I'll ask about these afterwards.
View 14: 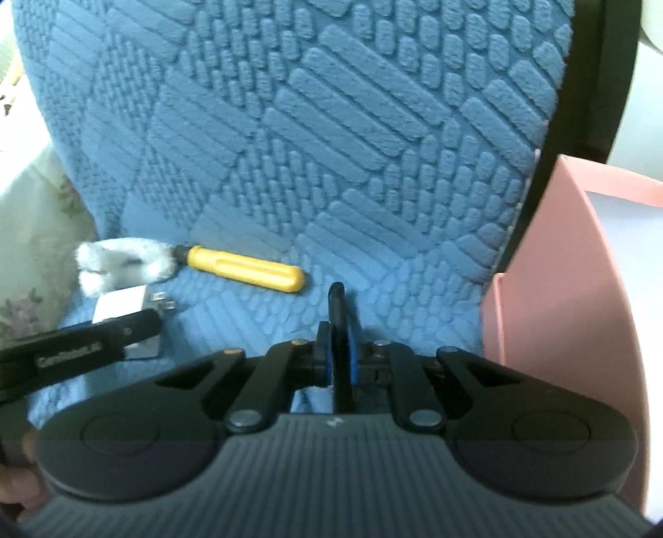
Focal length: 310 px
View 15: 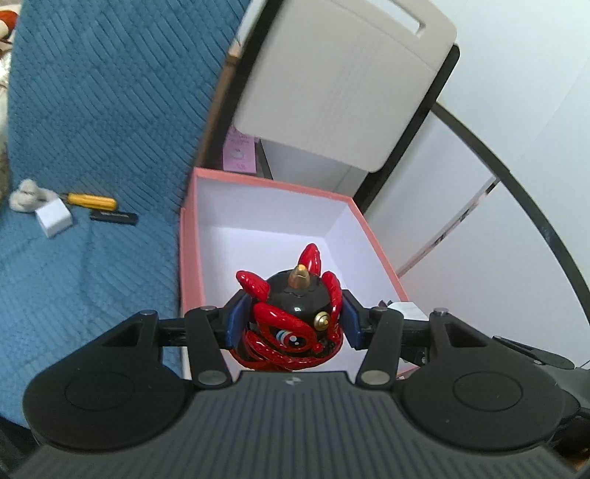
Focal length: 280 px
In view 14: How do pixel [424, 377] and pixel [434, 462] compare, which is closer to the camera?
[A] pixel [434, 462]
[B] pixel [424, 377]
[A]
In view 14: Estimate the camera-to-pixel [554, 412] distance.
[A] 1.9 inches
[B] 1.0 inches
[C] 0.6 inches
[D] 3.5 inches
[A]
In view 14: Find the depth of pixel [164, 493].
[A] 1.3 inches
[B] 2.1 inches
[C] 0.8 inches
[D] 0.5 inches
[A]
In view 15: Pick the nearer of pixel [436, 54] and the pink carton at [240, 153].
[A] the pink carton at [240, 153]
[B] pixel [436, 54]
[B]
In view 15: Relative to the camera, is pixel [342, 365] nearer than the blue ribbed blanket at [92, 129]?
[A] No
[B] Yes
[A]
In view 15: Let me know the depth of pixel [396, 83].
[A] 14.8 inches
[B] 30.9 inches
[A]
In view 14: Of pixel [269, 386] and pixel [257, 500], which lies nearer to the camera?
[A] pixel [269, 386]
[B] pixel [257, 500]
[B]
